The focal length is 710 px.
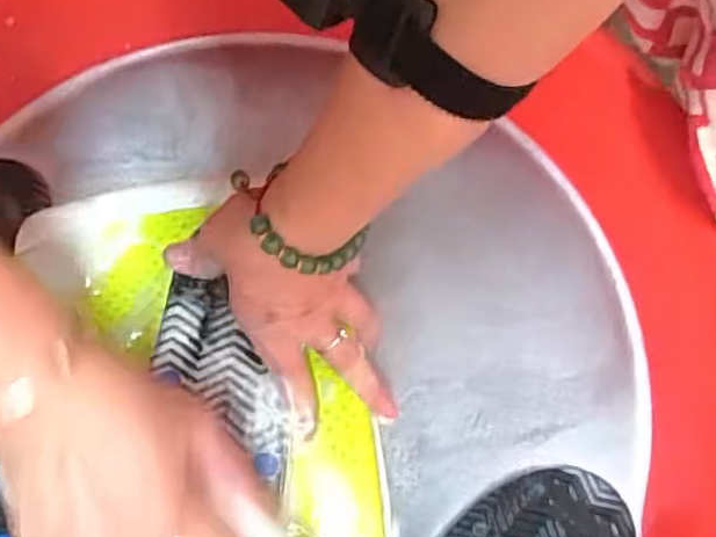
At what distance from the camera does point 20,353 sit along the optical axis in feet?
0.916

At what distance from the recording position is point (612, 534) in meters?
0.475

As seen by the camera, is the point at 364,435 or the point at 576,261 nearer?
the point at 364,435

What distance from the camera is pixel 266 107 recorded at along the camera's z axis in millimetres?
569

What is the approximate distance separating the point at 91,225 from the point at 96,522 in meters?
0.202

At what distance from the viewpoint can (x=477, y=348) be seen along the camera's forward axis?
1.736 ft

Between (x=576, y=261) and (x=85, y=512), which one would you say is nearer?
(x=85, y=512)

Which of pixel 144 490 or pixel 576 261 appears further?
pixel 576 261

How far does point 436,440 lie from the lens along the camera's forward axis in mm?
498

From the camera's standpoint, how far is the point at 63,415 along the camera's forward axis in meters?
0.291

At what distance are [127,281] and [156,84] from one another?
21.0 centimetres

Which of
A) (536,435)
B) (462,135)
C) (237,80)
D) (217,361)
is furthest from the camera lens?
(237,80)

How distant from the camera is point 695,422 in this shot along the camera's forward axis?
45.7cm

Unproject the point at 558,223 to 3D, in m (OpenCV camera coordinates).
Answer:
(0.156, -0.035, 0.562)

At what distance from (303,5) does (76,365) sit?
0.179 metres

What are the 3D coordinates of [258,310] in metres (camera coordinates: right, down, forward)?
(-0.055, 0.023, 0.380)

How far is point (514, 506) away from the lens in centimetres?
47.5

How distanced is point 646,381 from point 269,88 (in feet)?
1.197

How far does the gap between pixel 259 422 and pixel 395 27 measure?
0.755 ft

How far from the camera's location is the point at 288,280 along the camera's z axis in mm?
352

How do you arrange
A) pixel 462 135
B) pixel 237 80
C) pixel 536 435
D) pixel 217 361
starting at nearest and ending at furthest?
pixel 462 135 < pixel 217 361 < pixel 536 435 < pixel 237 80

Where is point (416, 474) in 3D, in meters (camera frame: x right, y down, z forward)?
(0.039, 0.143, 0.488)

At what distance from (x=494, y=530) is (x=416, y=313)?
0.162 meters
